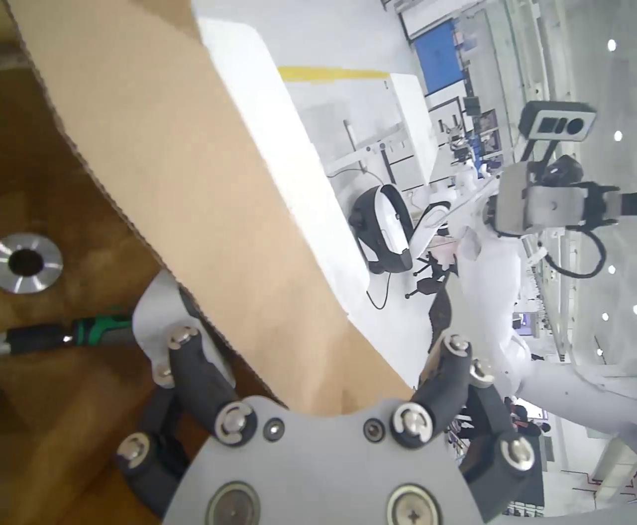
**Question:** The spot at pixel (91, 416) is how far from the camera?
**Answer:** 17.5 centimetres

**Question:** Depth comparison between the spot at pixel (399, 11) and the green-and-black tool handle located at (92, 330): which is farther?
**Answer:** The spot at pixel (399, 11)

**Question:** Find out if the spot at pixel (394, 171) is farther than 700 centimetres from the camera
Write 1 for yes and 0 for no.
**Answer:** 0

